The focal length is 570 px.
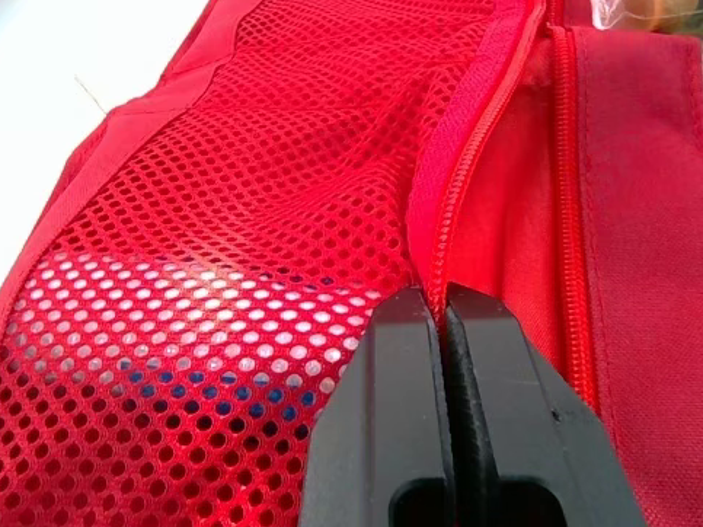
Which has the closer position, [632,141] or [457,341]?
[457,341]

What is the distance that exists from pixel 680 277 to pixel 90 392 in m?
0.117

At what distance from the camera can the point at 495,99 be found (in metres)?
0.122

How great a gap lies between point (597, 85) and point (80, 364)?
13.6 centimetres

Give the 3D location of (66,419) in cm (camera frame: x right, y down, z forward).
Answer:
(-5.0, 2.7, 10.3)

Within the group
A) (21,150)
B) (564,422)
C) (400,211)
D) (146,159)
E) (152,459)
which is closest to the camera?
(564,422)

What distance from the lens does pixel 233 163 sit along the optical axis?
0.148 metres

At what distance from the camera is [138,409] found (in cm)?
10.1

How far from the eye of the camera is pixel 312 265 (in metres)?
0.114

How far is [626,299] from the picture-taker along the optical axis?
111 mm

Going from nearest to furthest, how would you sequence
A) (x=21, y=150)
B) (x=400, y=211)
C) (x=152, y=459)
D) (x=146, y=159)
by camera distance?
(x=152, y=459) → (x=400, y=211) → (x=146, y=159) → (x=21, y=150)

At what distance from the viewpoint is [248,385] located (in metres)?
0.099

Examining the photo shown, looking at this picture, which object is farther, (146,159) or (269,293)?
(146,159)

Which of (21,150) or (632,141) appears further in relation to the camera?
(21,150)

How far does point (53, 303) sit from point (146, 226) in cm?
2.7

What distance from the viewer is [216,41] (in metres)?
0.207

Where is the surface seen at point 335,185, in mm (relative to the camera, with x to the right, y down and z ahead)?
(-4, -18, 134)

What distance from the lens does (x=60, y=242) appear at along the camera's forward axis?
0.441ft

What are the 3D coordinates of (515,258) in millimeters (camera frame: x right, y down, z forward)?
(35, -1, 119)

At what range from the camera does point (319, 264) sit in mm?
114

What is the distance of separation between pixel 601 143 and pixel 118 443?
0.404 ft

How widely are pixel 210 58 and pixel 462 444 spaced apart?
0.572 ft

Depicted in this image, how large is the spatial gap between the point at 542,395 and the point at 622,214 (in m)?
0.075
